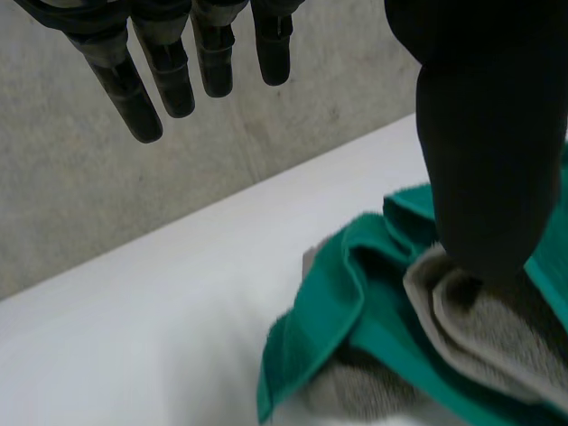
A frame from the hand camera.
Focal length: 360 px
Which is more close to camera, point (126,393) or point (360,108)? Tell me briefly. Answer: Point (126,393) is closer.
Say which is more distant from the camera: point (254,45) or point (50,412). Tell me briefly. Answer: Point (254,45) is deeper.
How far is point (374,160) from where the picture was taken? Tell me briefly. Answer: Roughly 0.701m from the viewpoint.
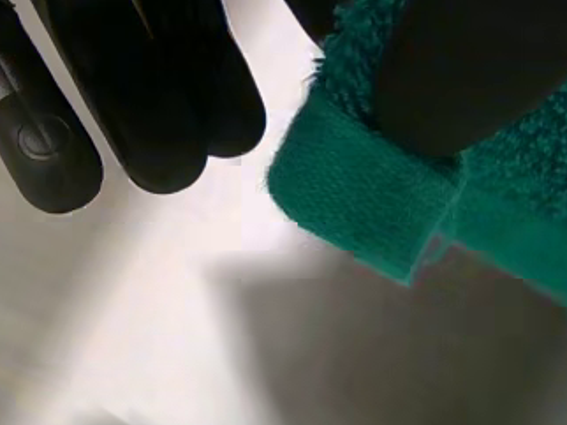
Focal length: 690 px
Which is more close to camera, point (27,246) or point (189,360)? Tell me briefly. Answer: Point (189,360) is closer.
Say which is more distant from the camera: point (236,253) or point (41,358). Tell me briefly. Answer: Point (41,358) is deeper.
How far is point (198,186) from where the picture was taken? Tell me briefly. Answer: Roughly 0.601m from the viewpoint.
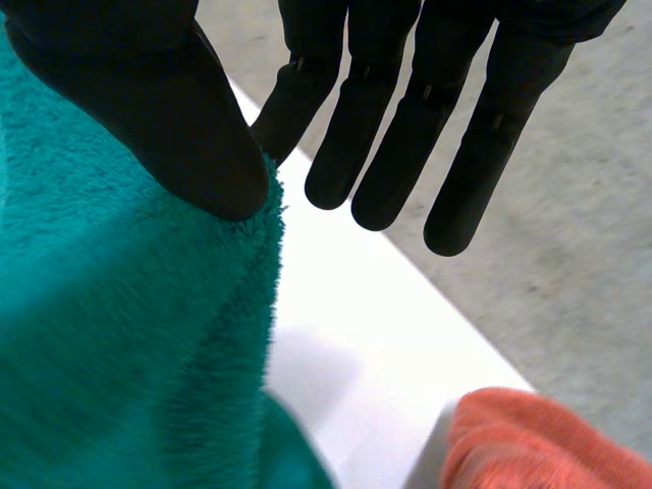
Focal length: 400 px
Say which is more distant from the camera: point (620,99) or point (597,371). Tell me briefly. Answer: Point (597,371) is deeper.
How far is point (471,368) from where the picture was taken? Tell me briefly. Answer: Roughly 0.530m from the viewpoint.
